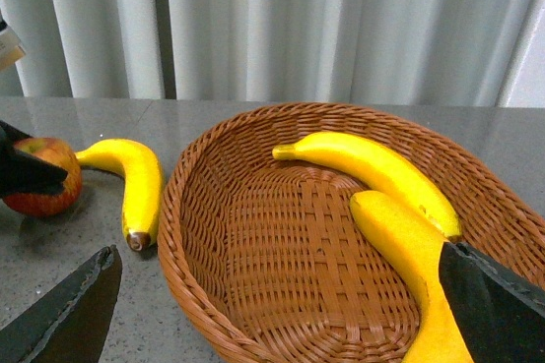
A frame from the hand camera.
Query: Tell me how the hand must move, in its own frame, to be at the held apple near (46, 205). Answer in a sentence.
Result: Move 6.8 inches to the left, 5.1 inches down and 7.9 inches forward.
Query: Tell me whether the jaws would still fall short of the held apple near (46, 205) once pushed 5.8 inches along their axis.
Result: Yes.
